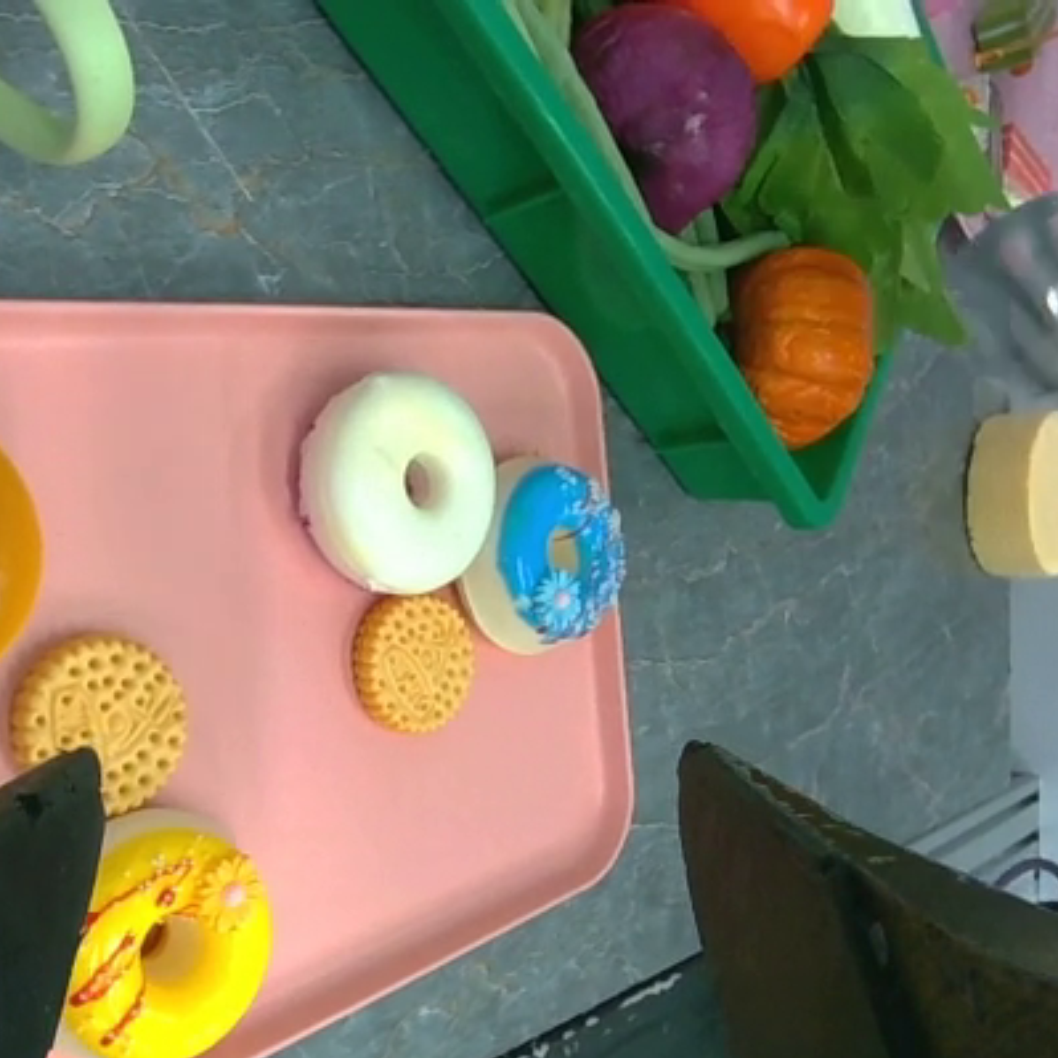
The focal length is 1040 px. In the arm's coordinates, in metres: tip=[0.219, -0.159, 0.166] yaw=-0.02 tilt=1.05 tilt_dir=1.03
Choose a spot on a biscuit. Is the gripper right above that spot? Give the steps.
Biscuit: at (99, 690)
Where the gripper would land: (11, 713)
Gap right in the picture ≈ 0.022 m
Gap up in the picture ≈ 0.005 m
Picture right, in the arm's axes = (cos(yaw), sin(yaw)) = (cos(-0.02), sin(-0.02)) = (1.000, -0.020)
Picture up, in the arm's axes = (-sin(yaw), cos(yaw)) = (0.020, 1.000)
Move = gap right · picture right + gap up · picture up = 0.022 · (1.000, -0.020) + 0.005 · (0.020, 1.000) = (0.022, 0.005) m
New position = tip + move = (0.219, -0.159) + (0.022, 0.005) = (0.241, -0.154) m
Length of the move = √(0.022² + 0.005²) = 0.023 m
Lined up (within 0.02 m)? 0.023 ≥ 0.02, so no
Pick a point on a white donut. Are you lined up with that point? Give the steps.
White donut: at (399, 470)
Where the gripper would land: (11, 713)
Gap right in the picture ≈ 0.108 m
Gap up in the picture ≈ 0.068 m
Picture right, in the arm's axes = (cos(yaw), sin(yaw)) = (cos(-0.02), sin(-0.02)) = (1.000, -0.020)
Picture up, in the arm's axes = (-sin(yaw), cos(yaw)) = (0.020, 1.000)
Move = gap right · picture right + gap up · picture up = 0.108 · (1.000, -0.020) + 0.068 · (0.020, 1.000) = (0.109, 0.066) m
New position = tip + move = (0.219, -0.159) + (0.109, 0.066) = (0.328, -0.093) m
Length of the move = √(0.109² + 0.066²) = 0.127 m
Lined up (within 0.02 m)? 0.127 ≥ 0.02, so no
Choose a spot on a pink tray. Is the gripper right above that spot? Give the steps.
Pink tray: at (152, 422)
Where the gripper would land: (11, 713)
Gap right in the picture ≈ 0.042 m
Gap up in the picture ≈ 0.079 m
Picture right, in the arm's axes = (cos(yaw), sin(yaw)) = (cos(-0.02), sin(-0.02)) = (1.000, -0.020)
Picture up, in the arm's axes = (-sin(yaw), cos(yaw)) = (0.020, 1.000)
Move = gap right · picture right + gap up · picture up = 0.042 · (1.000, -0.020) + 0.079 · (0.020, 1.000) = (0.044, 0.078) m
New position = tip + move = (0.219, -0.159) + (0.044, 0.078) = (0.263, -0.081) m
Length of the move = √(0.044² + 0.078²) = 0.090 m
Lined up (within 0.02 m)? 0.090 ≥ 0.02, so no
